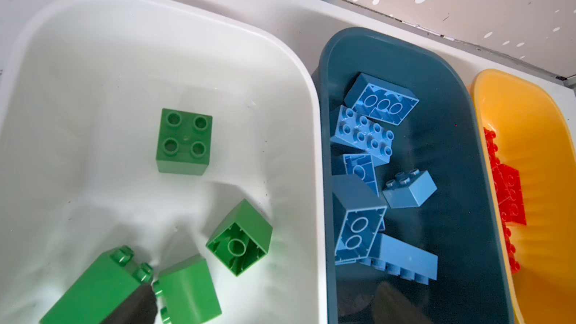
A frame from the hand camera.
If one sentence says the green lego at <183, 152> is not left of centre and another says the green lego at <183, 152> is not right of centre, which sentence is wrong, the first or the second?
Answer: The first
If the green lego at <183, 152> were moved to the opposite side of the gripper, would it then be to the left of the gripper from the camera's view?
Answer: No
